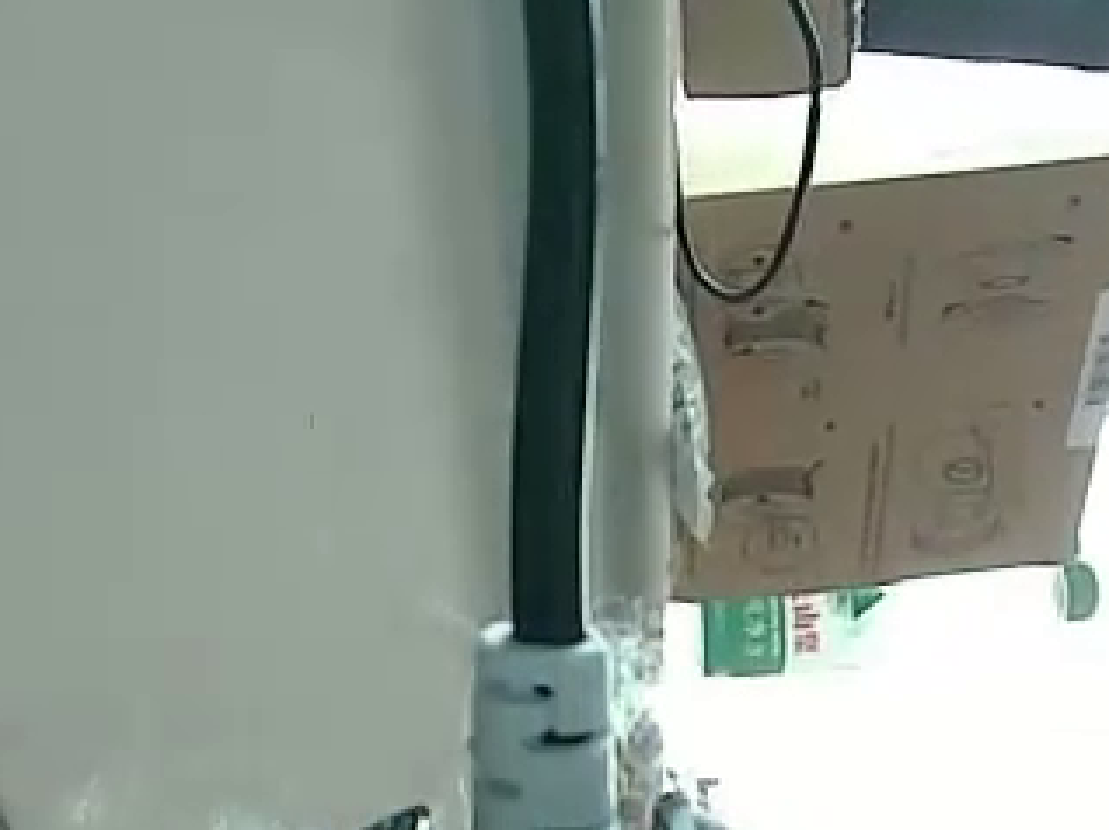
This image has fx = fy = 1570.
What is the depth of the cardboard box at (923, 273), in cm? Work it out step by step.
Physical size ≈ 16.8 cm
Opposite edges: (899, 576), (940, 65)
Apparent size = √((940 - 899)² + (576 - 65)²) = 513 px
Distance from the camera = focal length · physical size / apparent size = 1570 · 16.8 / 513 = 51.4 cm
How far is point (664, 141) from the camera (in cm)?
38.0
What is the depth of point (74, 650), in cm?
55.8
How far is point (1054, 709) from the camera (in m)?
0.79
